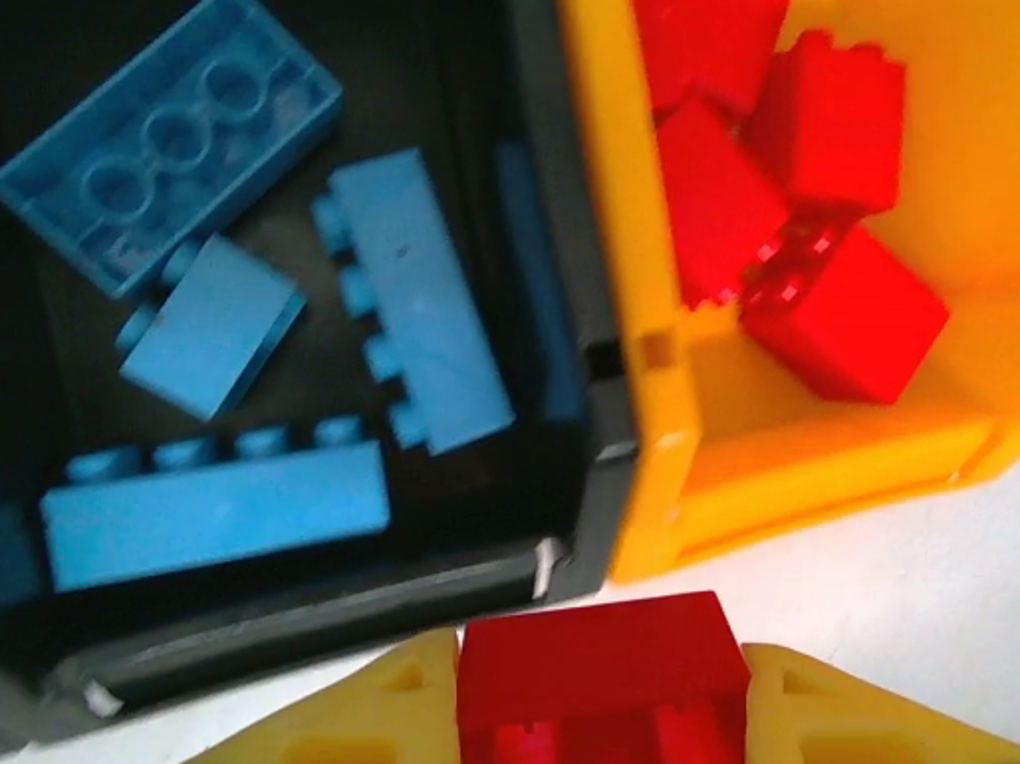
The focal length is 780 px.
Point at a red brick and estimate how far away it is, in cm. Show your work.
Pixel: (596, 669)
Endpoints: (459, 734), (745, 734)
Size in pixels = 745 - 459 = 286 px
True size ≈ 2.7 cm
Distance = focal length * true size / size in pixels = 780 * 2.7 / 286 = 7.4 cm
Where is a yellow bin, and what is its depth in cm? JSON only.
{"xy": [834, 471], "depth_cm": 19.0}
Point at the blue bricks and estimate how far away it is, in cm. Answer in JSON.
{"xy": [169, 133], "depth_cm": 16.5}
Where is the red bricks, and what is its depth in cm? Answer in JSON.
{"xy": [814, 145], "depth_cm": 19.5}
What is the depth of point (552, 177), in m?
0.132
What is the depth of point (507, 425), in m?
0.177
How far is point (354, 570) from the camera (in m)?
0.163
